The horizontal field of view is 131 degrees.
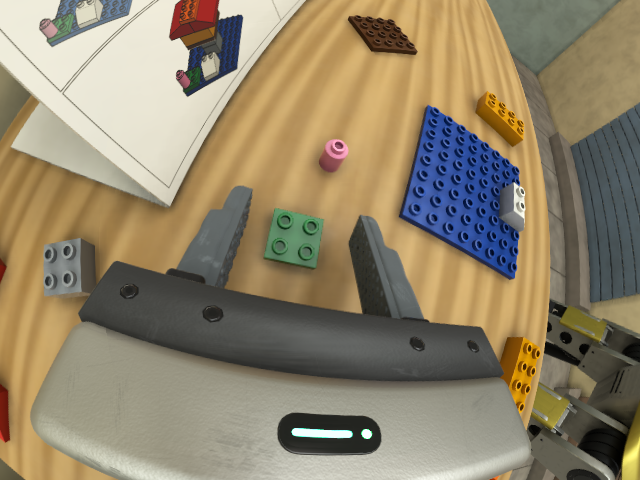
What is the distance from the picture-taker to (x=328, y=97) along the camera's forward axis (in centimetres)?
21.2

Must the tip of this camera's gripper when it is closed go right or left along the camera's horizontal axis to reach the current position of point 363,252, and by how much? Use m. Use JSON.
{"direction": "right", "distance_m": 0.030}

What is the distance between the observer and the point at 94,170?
14.8cm

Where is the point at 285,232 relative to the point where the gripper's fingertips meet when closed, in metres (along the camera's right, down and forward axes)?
(-0.011, 0.008, 0.015)

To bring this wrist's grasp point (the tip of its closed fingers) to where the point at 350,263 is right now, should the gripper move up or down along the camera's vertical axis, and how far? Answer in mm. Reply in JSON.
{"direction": "down", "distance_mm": 28}

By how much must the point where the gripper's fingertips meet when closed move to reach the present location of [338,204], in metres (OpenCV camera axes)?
(0.022, -0.011, 0.036)

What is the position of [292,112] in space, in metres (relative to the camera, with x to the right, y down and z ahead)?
(-0.021, -0.098, 0.199)

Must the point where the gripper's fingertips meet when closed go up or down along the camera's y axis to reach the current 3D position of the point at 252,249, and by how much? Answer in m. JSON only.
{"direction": "down", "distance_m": 0.018}

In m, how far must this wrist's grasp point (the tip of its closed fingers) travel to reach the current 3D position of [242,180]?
0.054

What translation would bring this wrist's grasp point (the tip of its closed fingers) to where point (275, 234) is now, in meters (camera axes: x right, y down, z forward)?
(-0.017, 0.009, 0.014)

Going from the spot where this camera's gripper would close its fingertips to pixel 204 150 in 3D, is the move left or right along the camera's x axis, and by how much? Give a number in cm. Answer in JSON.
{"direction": "left", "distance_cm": 7.0}

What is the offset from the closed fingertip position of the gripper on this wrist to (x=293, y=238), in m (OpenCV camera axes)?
(-0.007, 0.012, 0.016)

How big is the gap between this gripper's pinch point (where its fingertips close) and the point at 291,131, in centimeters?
8.0

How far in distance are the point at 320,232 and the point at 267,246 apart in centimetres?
3.4

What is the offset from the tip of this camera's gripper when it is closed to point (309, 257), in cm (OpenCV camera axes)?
(0.3, 2.3, 1.1)

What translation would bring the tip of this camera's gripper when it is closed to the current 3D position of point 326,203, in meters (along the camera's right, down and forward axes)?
(0.014, -0.012, 0.034)

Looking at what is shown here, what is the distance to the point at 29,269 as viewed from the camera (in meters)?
0.120

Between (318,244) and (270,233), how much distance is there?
30mm

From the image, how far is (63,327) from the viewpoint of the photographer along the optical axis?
4.75 inches

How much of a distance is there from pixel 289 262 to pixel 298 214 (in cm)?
3.1
